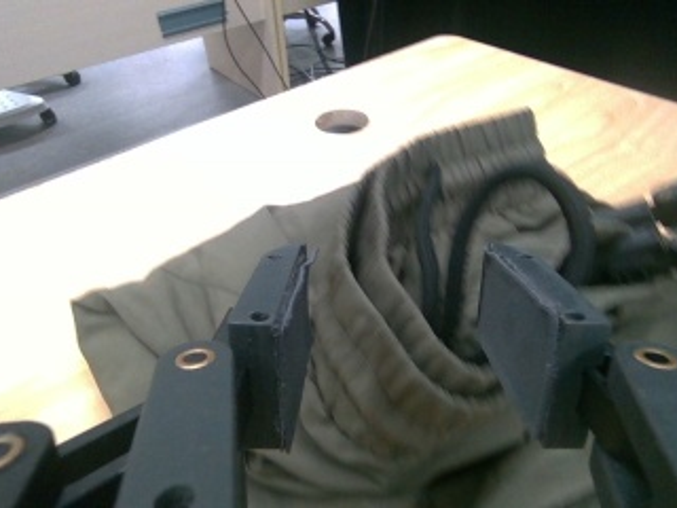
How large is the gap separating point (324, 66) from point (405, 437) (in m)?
1.99

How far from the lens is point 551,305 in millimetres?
74

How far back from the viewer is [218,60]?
1.91m

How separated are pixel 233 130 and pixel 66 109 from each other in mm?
1724

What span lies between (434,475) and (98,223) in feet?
0.89

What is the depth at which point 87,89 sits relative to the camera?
74.45 inches

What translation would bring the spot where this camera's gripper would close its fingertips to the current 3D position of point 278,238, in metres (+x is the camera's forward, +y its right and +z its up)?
(0.171, -0.049, 0.017)

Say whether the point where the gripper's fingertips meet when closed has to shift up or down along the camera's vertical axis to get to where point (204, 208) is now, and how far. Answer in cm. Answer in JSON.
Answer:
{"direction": "up", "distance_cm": 4.0}

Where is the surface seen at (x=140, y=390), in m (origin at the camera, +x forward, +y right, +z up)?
(0.216, -0.093, -0.064)

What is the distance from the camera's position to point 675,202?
20.4 cm

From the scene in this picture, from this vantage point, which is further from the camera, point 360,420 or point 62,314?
point 62,314

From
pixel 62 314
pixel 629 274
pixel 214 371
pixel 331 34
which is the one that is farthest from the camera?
pixel 331 34

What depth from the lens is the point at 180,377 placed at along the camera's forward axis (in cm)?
6.3

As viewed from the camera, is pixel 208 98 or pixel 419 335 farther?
pixel 208 98

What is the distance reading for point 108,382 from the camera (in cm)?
22.1

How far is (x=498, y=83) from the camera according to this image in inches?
18.18

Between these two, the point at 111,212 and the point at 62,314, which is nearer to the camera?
the point at 62,314

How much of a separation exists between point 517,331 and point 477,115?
37.1cm

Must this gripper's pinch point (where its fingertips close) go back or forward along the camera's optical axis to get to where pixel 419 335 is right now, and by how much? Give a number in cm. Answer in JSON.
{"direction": "forward", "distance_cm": 4.8}

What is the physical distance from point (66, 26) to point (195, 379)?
145.5cm

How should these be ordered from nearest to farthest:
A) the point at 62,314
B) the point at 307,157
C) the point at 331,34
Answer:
the point at 62,314, the point at 307,157, the point at 331,34

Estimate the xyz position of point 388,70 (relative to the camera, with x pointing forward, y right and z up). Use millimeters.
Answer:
(494, 54, 198)

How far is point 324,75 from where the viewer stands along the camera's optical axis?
189.2 cm

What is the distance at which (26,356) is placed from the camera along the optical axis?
0.24 m

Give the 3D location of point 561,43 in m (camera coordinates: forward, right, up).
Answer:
(1.110, 0.550, 0.518)

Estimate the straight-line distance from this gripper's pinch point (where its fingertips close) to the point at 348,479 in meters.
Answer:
0.10

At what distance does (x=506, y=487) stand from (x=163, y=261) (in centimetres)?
22.6
